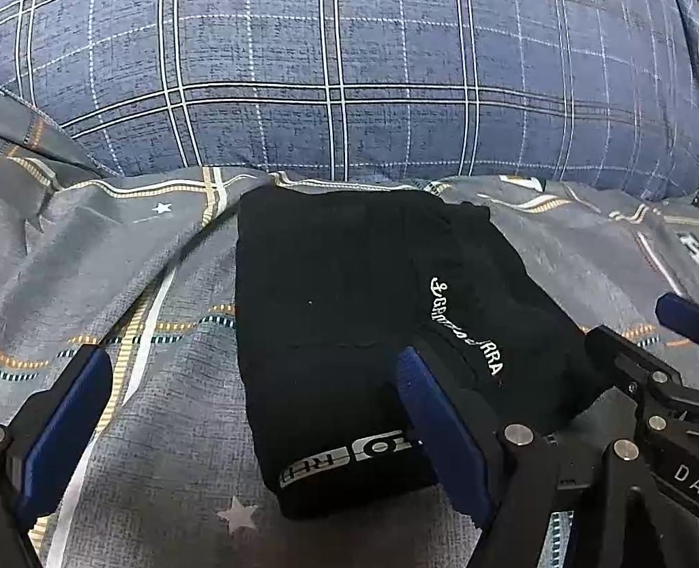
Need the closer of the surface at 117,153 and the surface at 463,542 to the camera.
The surface at 463,542 is nearer the lens.

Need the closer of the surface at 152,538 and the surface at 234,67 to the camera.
The surface at 152,538 is nearer the lens.

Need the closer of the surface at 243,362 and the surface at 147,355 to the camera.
The surface at 243,362 is nearer the lens.

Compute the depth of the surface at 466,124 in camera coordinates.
I'd say 17.3 in.

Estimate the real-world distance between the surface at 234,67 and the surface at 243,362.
approx 12.0 in

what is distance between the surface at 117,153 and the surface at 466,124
My estimate is 15.0 in.

